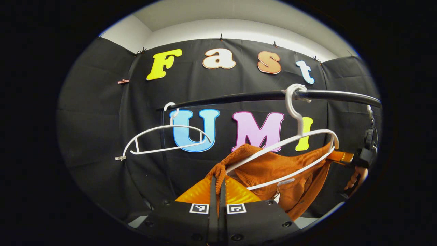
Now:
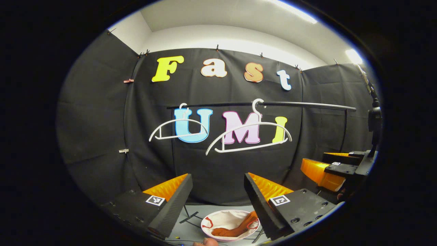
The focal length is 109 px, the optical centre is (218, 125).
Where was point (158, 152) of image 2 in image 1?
[157, 161]
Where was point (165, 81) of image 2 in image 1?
[160, 78]
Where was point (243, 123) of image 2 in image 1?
[259, 126]
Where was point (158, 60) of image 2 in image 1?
[154, 56]
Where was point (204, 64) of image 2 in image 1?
[206, 55]
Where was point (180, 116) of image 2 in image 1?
[178, 119]
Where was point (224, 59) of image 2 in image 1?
[231, 49]
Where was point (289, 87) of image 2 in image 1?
[311, 80]
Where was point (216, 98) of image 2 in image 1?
[224, 94]
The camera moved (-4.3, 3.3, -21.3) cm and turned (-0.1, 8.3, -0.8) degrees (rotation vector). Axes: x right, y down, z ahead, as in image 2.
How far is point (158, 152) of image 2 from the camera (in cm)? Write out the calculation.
Same point in image 1: (157, 161)
Lens distortion: too large to triangulate
Depth by eye ≈ 84.4 cm
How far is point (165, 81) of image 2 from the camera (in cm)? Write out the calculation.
Same point in image 1: (160, 78)
Lens distortion: too large to triangulate
Depth by eye ≈ 80.7 cm
